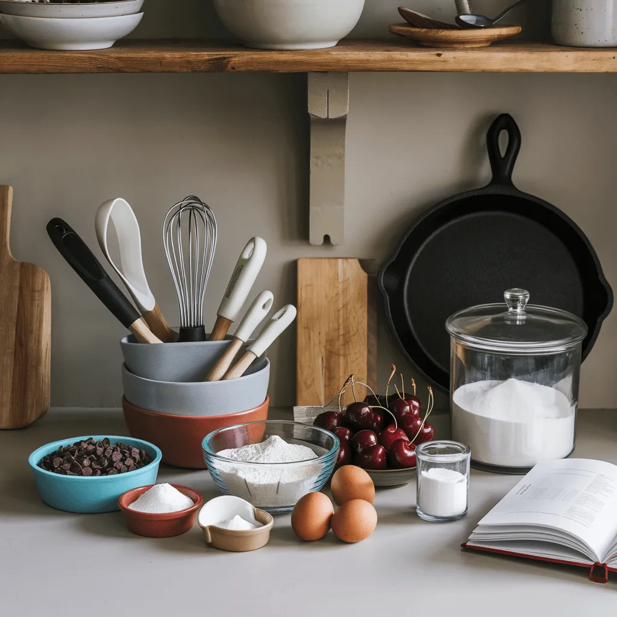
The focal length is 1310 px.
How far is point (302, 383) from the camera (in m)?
1.672
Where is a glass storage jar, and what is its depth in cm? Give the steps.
Position in the image: (514, 381)
Endpoints: (513, 472), (516, 288)
Span in the image = √((516 - 513)² + (472 - 288)²) = 184 px
True span ≈ 21.2 cm
Depth = focal length × true span / span in the image = 1310 × 21.2 / 184 = 150.9 cm
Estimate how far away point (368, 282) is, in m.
1.668
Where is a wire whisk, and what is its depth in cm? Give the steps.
Position in the image: (190, 260)
Endpoints: (190, 196), (191, 340)
Span in the image = √((191 - 190)² + (340 - 196)²) = 144 px
True span ≈ 18.1 cm
Depth = focal length × true span / span in the image = 1310 × 18.1 / 144 = 164.7 cm
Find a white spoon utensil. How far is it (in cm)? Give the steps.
Position in the image: (131, 261)
Endpoints: (106, 201), (163, 341)
Span in the image = √((163 - 106)² + (341 - 201)²) = 151 px
True span ≈ 17.9 cm
Depth = focal length × true span / span in the image = 1310 × 17.9 / 151 = 155.3 cm
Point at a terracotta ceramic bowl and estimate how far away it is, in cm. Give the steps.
Position in the image: (184, 431)
Endpoints: (132, 434), (266, 418)
Span in the image = √((266 - 132)² + (434 - 418)²) = 135 px
True span ≈ 15.5 cm
Depth = focal length × true span / span in the image = 1310 × 15.5 / 135 = 150.4 cm
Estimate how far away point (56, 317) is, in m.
1.679
